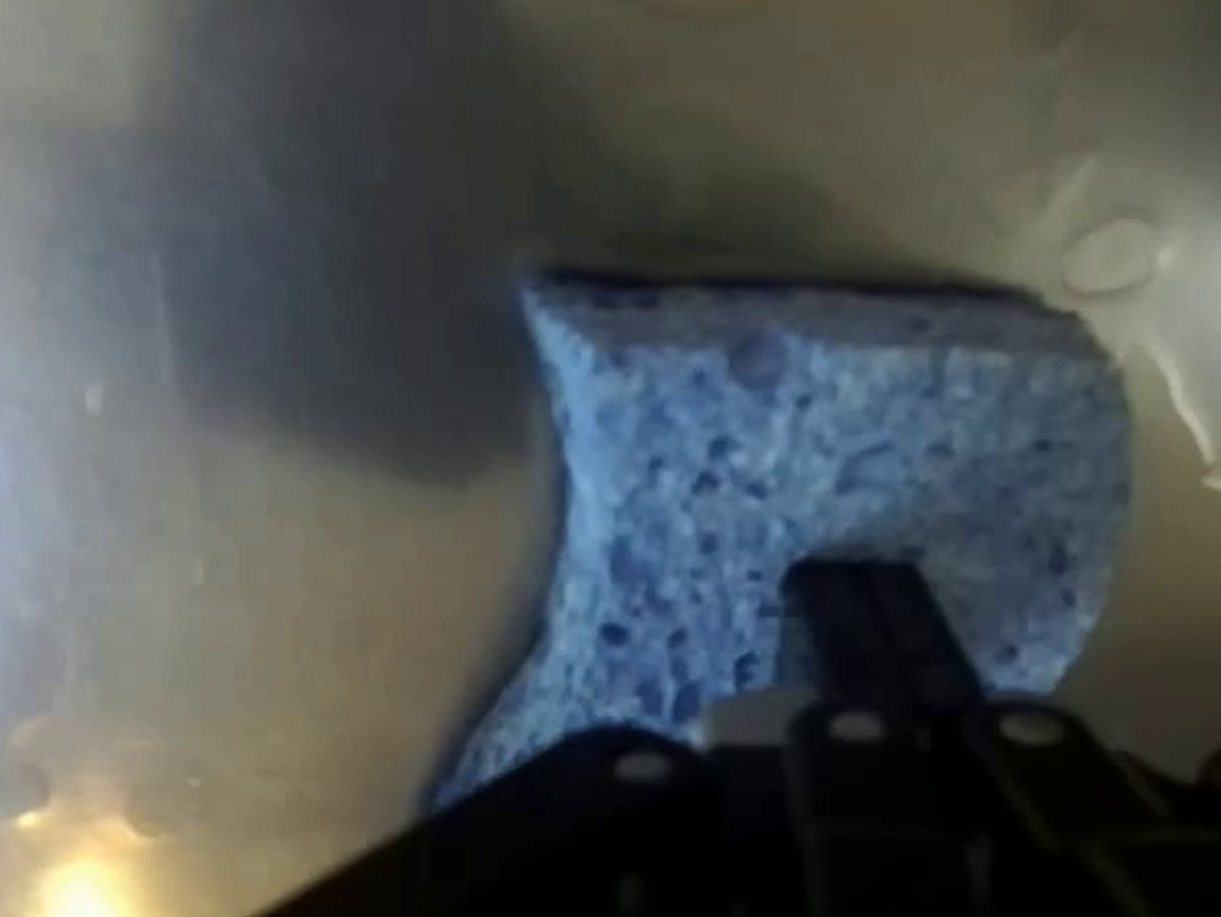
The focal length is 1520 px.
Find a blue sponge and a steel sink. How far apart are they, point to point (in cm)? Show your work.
Blue sponge: at (853, 441), depth ≈ 16.4 cm
Steel sink: at (170, 377), depth ≈ 15.8 cm
Gap across the image ≈ 7.3 cm
Depth gap = 16.4 - 15.8 = 0.6 cm
Straight-line distance = √(gap across the image² + depth gap²) = √(7.3² + 0.6²) = 7.3 cm
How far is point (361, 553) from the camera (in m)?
0.172
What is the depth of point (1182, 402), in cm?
18.6
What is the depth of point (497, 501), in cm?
17.3
